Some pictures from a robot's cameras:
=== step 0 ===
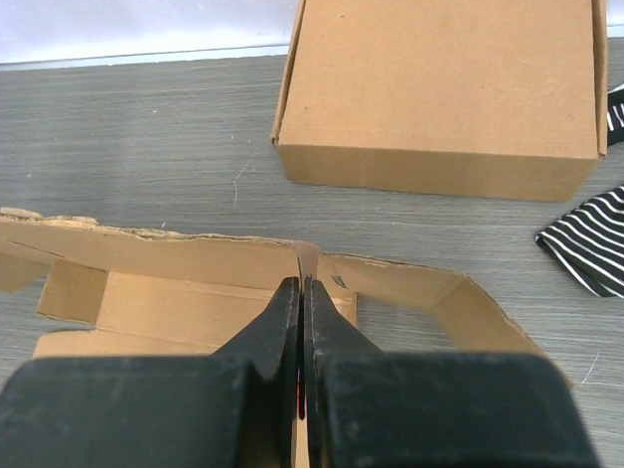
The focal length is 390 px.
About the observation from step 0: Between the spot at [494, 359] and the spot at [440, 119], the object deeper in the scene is the spot at [440, 119].
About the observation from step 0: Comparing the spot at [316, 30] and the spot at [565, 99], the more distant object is the spot at [316, 30].
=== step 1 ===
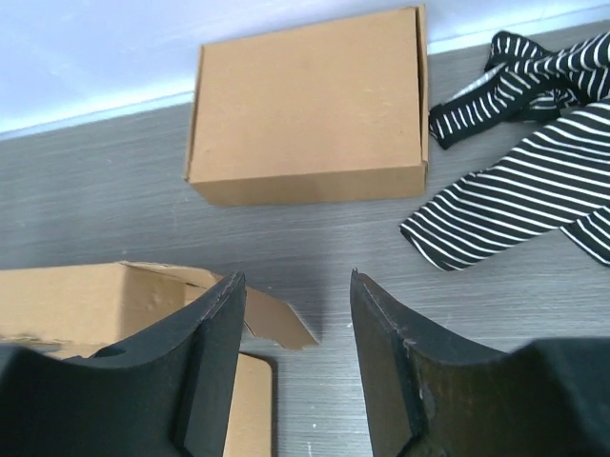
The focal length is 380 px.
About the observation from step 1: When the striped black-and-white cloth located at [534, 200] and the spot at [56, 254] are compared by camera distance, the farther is the spot at [56, 254].
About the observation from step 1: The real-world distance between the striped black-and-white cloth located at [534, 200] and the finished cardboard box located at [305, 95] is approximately 0.246 m.
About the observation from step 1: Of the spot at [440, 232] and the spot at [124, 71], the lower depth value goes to the spot at [440, 232].
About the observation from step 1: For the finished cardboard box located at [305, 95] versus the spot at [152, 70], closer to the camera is the finished cardboard box located at [305, 95].
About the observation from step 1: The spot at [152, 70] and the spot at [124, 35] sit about 0.062 m from each other.
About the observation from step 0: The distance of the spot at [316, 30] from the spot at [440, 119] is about 0.151 m.
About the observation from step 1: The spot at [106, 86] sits 0.533 m from the camera.
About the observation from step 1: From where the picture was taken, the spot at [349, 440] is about 0.372 m away.
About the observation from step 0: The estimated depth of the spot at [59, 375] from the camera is 0.033 m.
